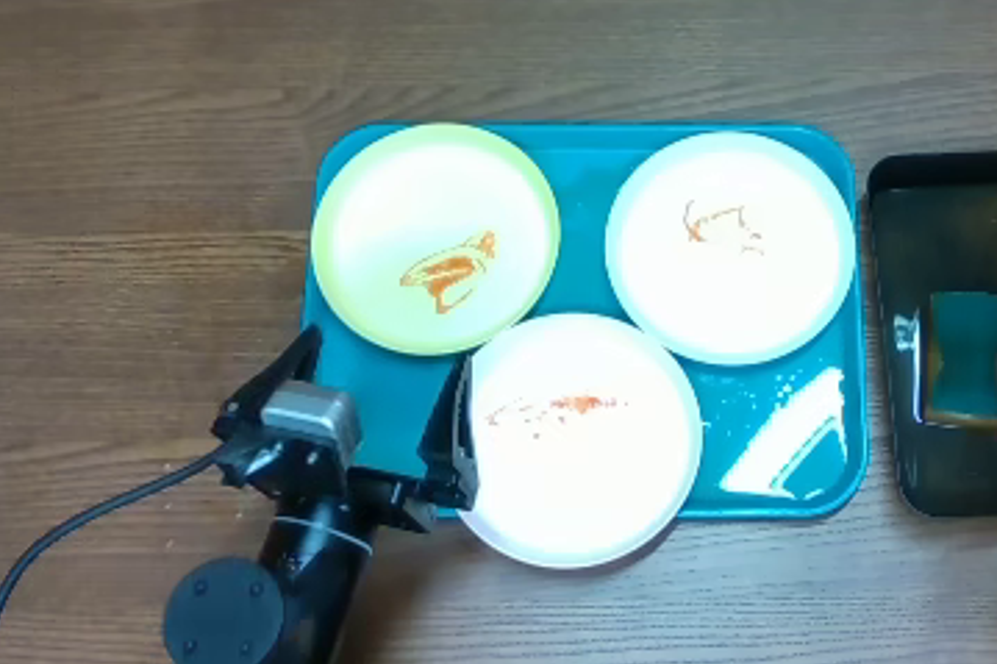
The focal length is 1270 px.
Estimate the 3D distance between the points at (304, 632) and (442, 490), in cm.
11.4
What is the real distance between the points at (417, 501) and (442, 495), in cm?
1.4
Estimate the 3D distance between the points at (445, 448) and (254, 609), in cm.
13.5
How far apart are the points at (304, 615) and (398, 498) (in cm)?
7.9
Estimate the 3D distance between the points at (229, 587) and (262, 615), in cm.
2.2
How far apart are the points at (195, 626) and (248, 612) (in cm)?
2.5
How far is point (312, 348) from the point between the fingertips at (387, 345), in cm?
4.9
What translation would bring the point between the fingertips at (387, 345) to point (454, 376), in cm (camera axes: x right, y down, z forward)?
4.4, 1.5, -3.0
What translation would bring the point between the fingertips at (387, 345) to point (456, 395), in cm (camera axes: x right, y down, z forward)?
4.6, 2.6, -3.1
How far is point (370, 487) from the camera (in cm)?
69.1
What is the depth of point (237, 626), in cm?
59.3
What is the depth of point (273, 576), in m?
0.603
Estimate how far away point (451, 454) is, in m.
0.695
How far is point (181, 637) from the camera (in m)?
0.592
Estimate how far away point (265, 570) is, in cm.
60.4
